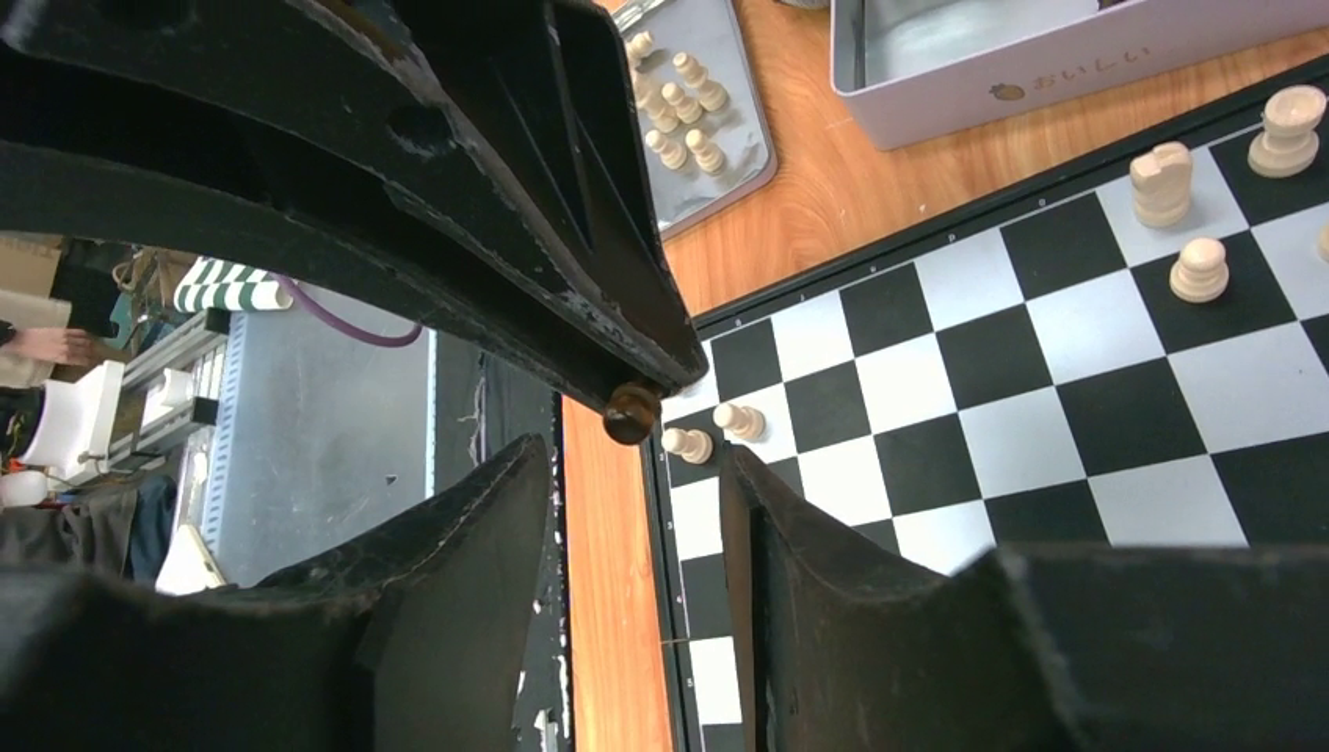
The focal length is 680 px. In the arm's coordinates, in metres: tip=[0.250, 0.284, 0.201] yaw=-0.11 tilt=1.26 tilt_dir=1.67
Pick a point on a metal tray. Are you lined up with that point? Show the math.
Metal tray: at (731, 126)
Going straight down, the gripper lands at: (865, 519)
Gap right in the image ~ -0.060 m
Gap up in the image ~ 0.234 m
Image right, in the arm's axes = (cos(yaw), sin(yaw)) = (cos(-0.11), sin(-0.11)) = (0.994, -0.110)
Image up, in the arm's axes = (-sin(yaw), cos(yaw)) = (0.110, 0.994)
Move = gap right * image right + gap up * image up = -0.060 * (0.994, -0.110) + 0.234 * (0.110, 0.994) = (-0.034, 0.239) m
Target = tip + move = (0.250, 0.284) + (-0.034, 0.239) = (0.216, 0.523) m
Distance to move = sqrt((-0.034)**2 + 0.239**2) = 0.241 m
Lined up (within 0.02 m)? 0.241 >= 0.02, so no
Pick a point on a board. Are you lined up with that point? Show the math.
Board: at (1003, 398)
Going straight down, the gripper lands at: (865, 519)
Gap right in the image ~ 0.060 m
Gap up in the image ~ 0.042 m
Image right, in the arm's axes = (cos(yaw), sin(yaw)) = (cos(-0.11), sin(-0.11)) = (0.994, -0.110)
Image up, in the arm's axes = (-sin(yaw), cos(yaw)) = (0.110, 0.994)
Move = gap right * image right + gap up * image up = 0.060 * (0.994, -0.110) + 0.042 * (0.110, 0.994) = (0.064, 0.035) m
Target = tip + move = (0.250, 0.284) + (0.064, 0.035) = (0.314, 0.319) m
Distance to move = sqrt(0.064**2 + 0.035**2) = 0.073 m
Lined up (within 0.02 m)? 0.073 >= 0.02, so no
